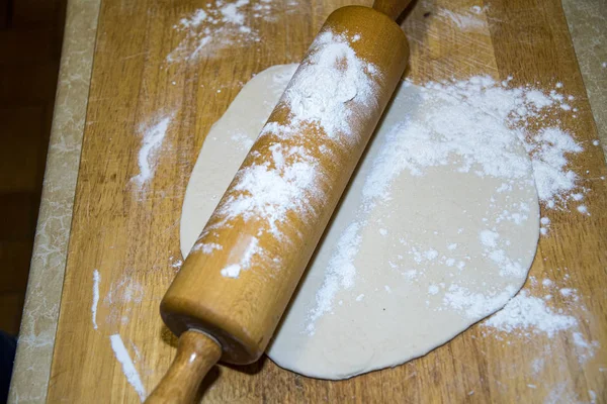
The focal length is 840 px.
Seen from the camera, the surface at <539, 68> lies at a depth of 73.3 centimetres.
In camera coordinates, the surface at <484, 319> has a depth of 64.0 centimetres.
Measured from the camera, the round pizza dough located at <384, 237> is 65.5 centimetres away.
